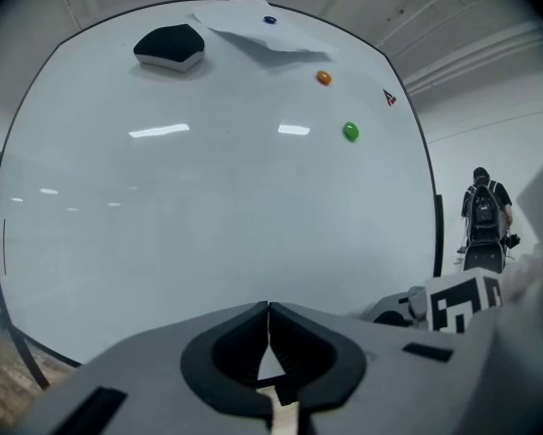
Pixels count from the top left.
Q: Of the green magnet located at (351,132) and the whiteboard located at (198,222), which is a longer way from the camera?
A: the green magnet
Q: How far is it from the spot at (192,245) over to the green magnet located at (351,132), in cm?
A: 28.6 cm
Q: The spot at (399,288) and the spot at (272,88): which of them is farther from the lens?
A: the spot at (399,288)
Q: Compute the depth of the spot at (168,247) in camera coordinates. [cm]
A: 15.1 cm
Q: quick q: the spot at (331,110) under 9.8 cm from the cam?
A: nope
